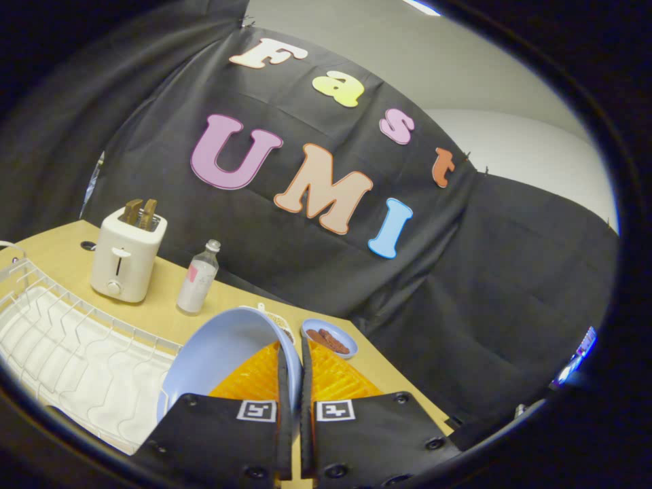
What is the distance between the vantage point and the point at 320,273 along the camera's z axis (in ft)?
2.877

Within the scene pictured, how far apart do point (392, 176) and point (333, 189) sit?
1.051ft

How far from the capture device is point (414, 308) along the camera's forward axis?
1060 millimetres

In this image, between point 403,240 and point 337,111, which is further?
point 403,240

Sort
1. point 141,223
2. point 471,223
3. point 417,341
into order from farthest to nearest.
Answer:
point 471,223, point 417,341, point 141,223

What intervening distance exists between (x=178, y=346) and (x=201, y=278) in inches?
6.93

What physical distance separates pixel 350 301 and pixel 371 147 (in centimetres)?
77.0

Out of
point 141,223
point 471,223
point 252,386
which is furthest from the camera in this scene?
point 471,223

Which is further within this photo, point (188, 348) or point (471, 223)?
point (471, 223)

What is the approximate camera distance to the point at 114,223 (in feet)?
0.831

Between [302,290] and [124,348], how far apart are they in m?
0.698

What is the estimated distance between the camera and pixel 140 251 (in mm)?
278

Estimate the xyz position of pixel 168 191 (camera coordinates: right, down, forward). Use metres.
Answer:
(-0.533, -0.218, 0.604)

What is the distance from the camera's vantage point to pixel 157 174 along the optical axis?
57.0cm

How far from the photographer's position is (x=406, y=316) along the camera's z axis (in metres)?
1.060

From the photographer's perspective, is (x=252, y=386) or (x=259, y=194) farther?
(x=259, y=194)

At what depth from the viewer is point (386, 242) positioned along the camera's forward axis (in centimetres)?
97.2

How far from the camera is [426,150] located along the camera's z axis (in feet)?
3.322

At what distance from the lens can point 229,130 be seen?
0.643 meters

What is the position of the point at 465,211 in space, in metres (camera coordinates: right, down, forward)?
(0.874, -0.240, 1.170)

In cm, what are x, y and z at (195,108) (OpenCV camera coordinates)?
(-45.7, -59.7, 56.3)

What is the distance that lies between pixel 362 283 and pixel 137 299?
2.675ft

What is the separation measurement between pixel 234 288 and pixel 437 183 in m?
1.145
